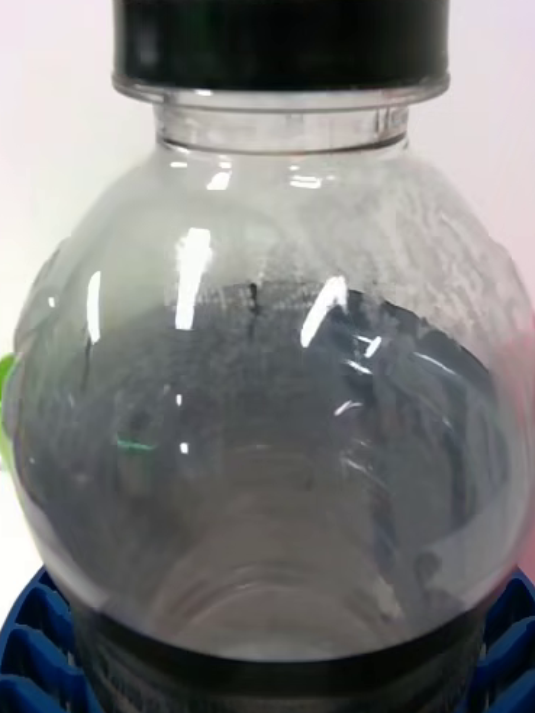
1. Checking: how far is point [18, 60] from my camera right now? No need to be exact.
44 cm.
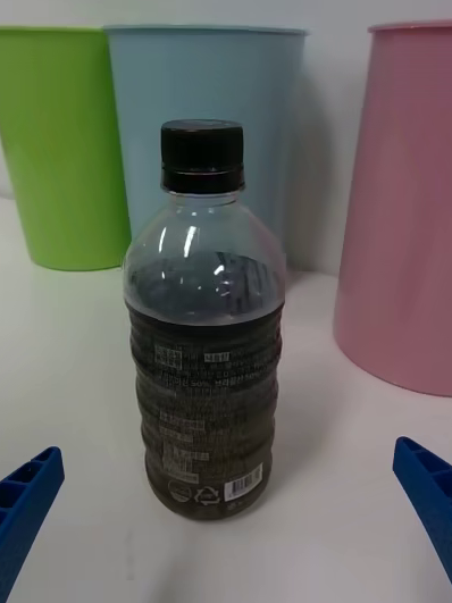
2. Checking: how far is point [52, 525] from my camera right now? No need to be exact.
22 cm.
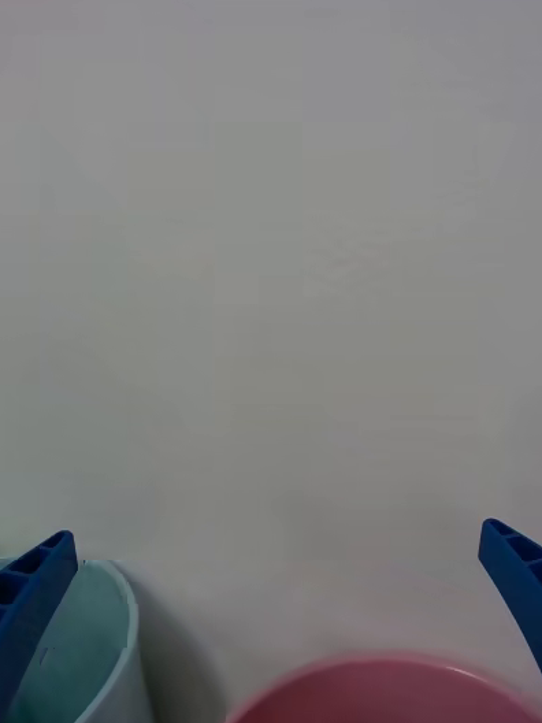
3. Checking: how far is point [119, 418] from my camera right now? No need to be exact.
29 cm.
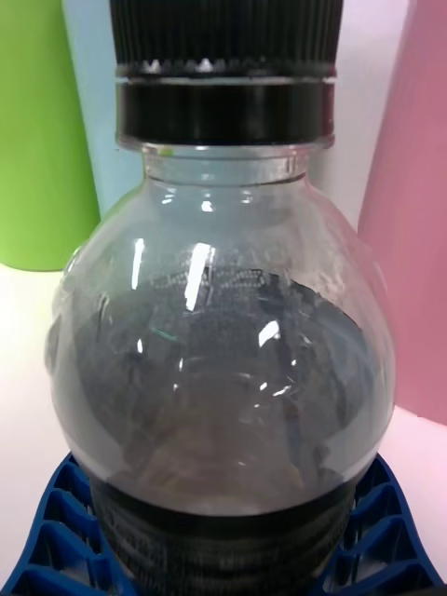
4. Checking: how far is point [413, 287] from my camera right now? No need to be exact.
20 cm.
